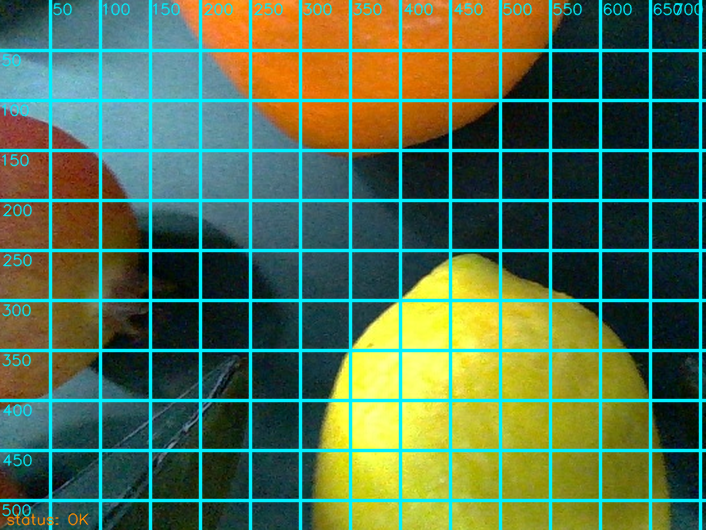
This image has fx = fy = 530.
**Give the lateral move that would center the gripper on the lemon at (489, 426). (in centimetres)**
0.2 cm right

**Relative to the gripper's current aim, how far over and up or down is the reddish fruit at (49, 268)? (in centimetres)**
8.0 cm left, 1.7 cm up

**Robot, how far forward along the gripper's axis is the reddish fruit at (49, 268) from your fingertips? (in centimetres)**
1.1 cm

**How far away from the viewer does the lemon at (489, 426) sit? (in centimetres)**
7.0 cm

